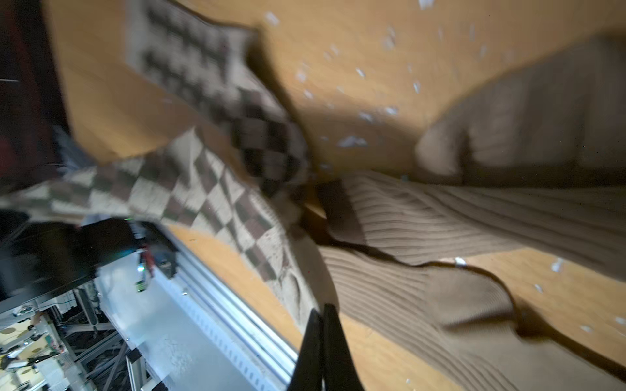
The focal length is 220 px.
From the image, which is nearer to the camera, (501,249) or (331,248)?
(501,249)

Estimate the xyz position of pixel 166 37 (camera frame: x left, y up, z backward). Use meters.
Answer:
(0.144, 0.142, -0.212)

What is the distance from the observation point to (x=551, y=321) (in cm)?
12.2

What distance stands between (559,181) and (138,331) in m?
0.79

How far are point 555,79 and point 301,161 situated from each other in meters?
0.14

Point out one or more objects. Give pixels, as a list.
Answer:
- ribbed tan sock (457, 220)

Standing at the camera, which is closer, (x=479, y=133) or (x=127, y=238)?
(x=479, y=133)

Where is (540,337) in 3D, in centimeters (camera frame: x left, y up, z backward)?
(-13.0, -7.7, -12.5)

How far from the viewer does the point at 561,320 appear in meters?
0.12

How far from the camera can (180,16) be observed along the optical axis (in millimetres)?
195

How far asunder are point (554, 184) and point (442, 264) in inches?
2.73

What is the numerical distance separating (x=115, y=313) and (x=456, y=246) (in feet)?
2.85

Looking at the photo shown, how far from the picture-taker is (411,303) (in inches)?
6.29

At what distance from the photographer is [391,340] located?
0.578 ft

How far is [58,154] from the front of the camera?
0.47 meters

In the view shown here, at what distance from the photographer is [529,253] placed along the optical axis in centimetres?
11.8

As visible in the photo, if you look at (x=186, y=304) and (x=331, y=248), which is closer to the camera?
(x=331, y=248)

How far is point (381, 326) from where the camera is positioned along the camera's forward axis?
0.18 metres
